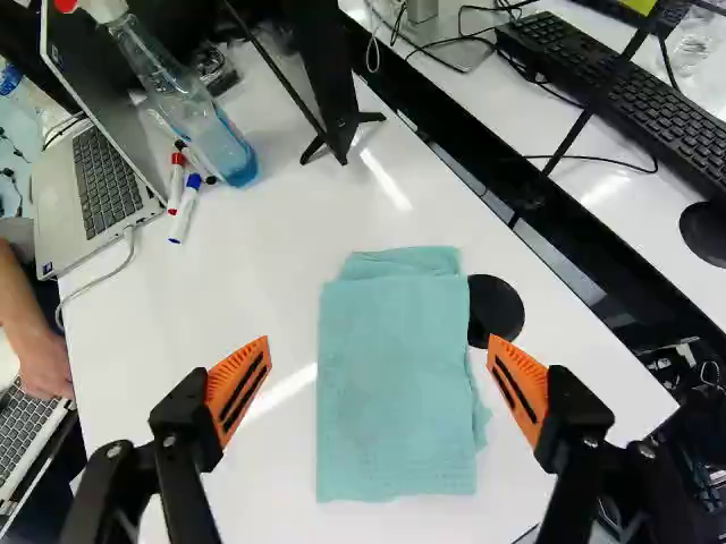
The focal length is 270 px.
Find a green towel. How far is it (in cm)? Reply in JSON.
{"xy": [402, 414], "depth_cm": 27.5}
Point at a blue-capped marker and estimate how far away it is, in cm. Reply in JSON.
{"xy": [179, 221], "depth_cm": 40.2}
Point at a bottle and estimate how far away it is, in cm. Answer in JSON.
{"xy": [183, 101], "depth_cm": 31.4}
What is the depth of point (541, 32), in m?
0.416
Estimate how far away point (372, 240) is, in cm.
36.5
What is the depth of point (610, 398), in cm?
27.2
